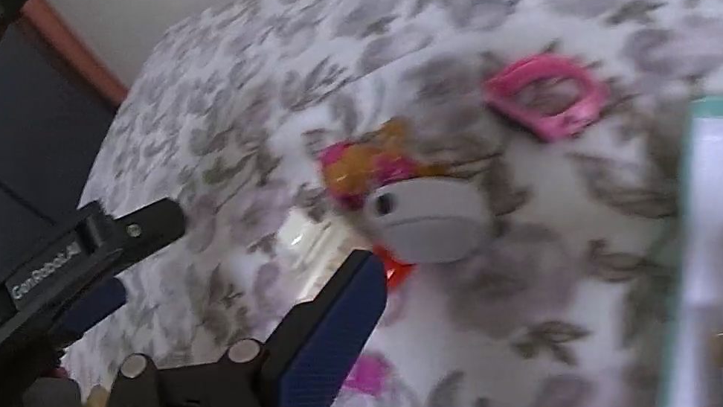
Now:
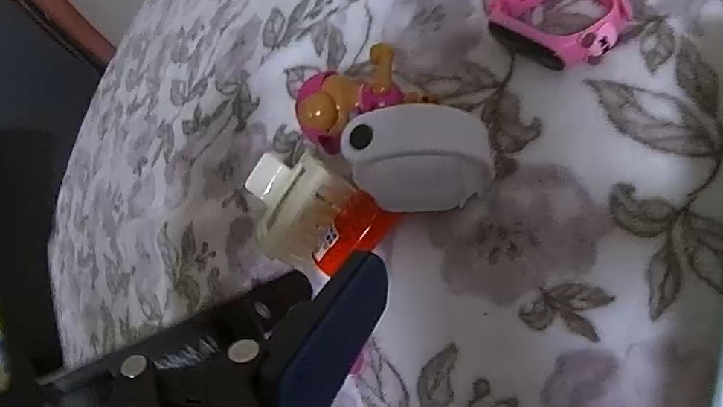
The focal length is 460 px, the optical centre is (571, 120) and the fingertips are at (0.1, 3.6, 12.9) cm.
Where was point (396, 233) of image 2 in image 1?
[410, 280]
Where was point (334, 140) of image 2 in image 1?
[355, 201]
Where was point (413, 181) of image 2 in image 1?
[425, 240]
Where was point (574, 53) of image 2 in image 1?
[556, 131]
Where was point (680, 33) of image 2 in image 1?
[646, 111]
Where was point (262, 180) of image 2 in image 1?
[292, 232]
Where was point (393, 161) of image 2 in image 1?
[409, 224]
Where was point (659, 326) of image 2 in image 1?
[627, 354]
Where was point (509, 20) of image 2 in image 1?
[501, 102]
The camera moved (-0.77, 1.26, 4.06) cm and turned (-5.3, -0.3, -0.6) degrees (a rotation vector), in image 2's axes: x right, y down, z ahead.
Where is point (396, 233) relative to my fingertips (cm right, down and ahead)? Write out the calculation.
Same point in image 1: (410, 280)
Lens distortion: too large to triangulate
Depth by eye ≈ 19.0 cm
Right of the camera ≈ -7.8 cm
Down from the camera ≈ 5.0 cm
Offset = (right, down, depth) - fingertips = (-7.8, 5.0, 19.0) - (0.1, 3.6, 12.9) = (-7.9, 1.4, 6.1) cm
Would the fingertips close on that exact spot? no
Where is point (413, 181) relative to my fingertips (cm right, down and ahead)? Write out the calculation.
Same point in image 1: (425, 240)
Lens distortion: too large to triangulate
Depth by eye ≈ 16.2 cm
Right of the camera ≈ -5.8 cm
Down from the camera ≈ 2.3 cm
Offset = (right, down, depth) - fingertips = (-5.8, 2.3, 16.2) - (0.1, 3.6, 12.9) = (-5.9, -1.3, 3.3) cm
Would the fingertips close on that exact spot? no
